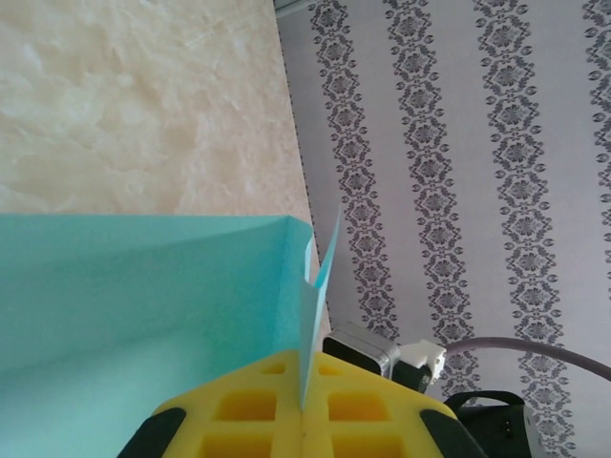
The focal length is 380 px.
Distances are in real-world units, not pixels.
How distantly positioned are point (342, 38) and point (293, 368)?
70.6 centimetres

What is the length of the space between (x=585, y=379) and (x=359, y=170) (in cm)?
51.1

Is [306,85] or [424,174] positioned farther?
[306,85]

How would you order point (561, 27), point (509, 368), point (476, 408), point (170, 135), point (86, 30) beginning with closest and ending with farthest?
point (476, 408) → point (86, 30) → point (170, 135) → point (561, 27) → point (509, 368)

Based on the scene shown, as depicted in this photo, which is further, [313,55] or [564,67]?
[313,55]

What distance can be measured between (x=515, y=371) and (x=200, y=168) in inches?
24.55

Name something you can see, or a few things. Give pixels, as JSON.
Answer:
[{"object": "paper", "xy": [143, 315]}]

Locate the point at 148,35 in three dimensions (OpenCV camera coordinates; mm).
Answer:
(-145, -190, 359)

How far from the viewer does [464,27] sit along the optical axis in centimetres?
59.2

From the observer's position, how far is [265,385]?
7.2 centimetres

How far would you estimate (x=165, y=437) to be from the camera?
0.182ft

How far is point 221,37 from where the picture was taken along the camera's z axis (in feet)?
1.552

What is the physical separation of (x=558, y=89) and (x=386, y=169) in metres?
0.280

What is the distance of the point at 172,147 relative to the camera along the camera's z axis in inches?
14.65

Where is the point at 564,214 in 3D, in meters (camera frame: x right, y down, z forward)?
(0.413, -0.028, 0.579)

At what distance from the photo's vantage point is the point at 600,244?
0.566 meters

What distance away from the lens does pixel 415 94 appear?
2.095ft

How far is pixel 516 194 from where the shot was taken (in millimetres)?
602
